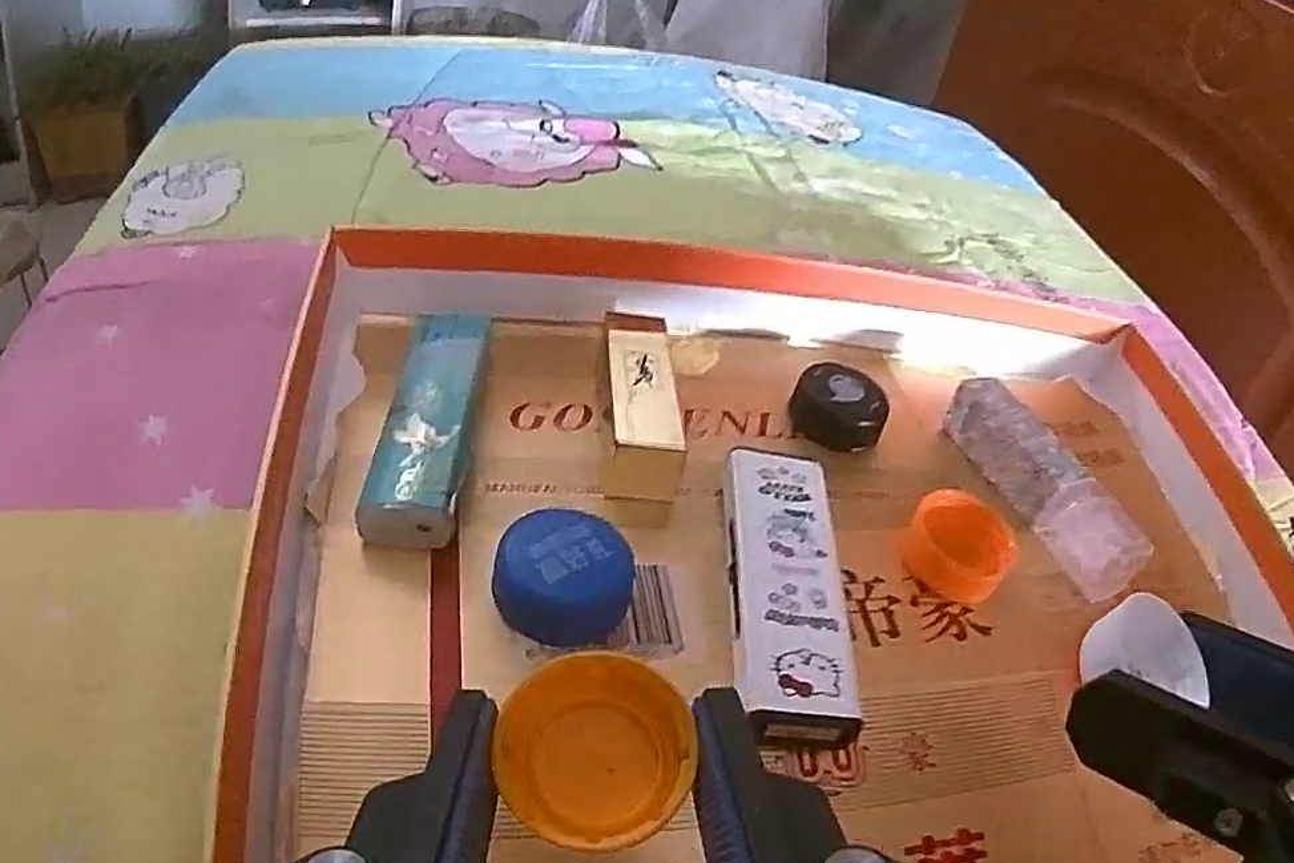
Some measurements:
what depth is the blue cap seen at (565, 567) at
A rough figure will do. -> ~17 centimeters
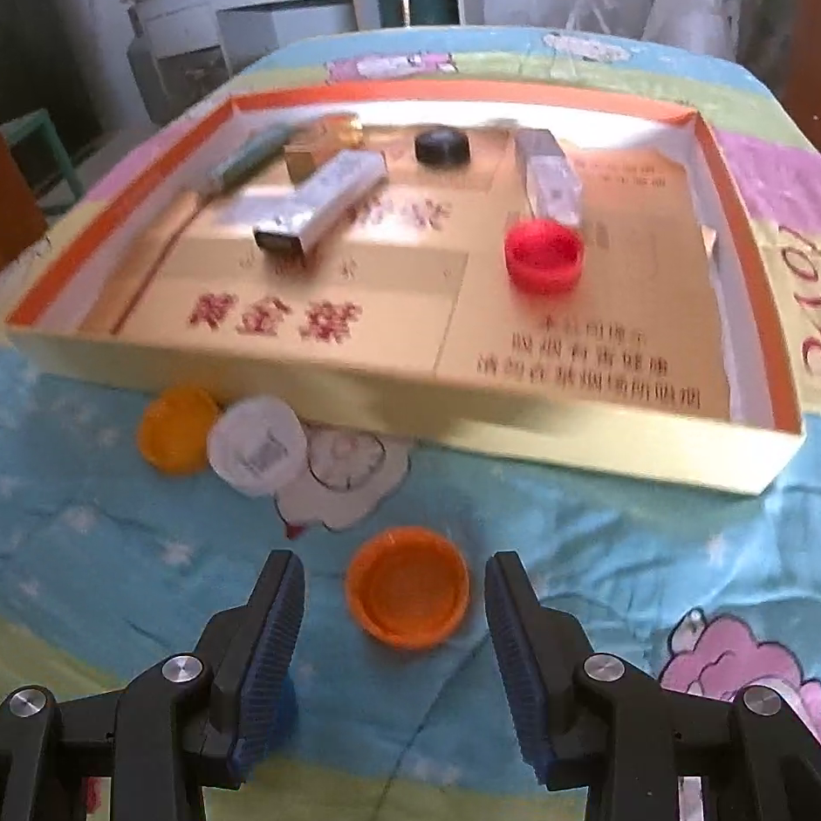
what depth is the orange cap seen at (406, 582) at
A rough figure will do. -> ~14 centimeters
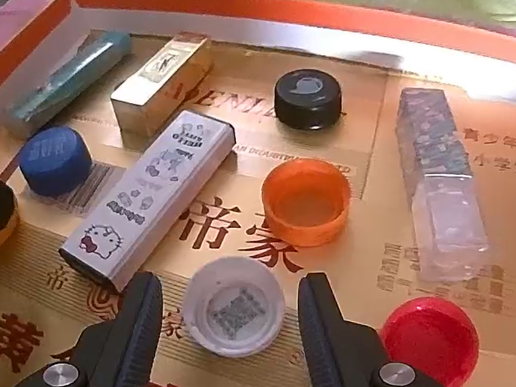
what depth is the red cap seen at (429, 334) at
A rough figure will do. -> ~12 centimeters
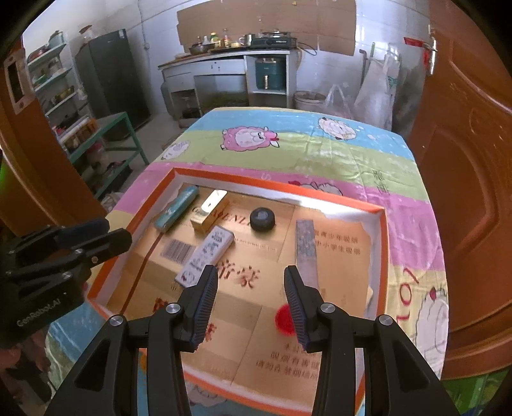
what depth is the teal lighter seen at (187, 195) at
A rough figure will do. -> ~26 centimeters
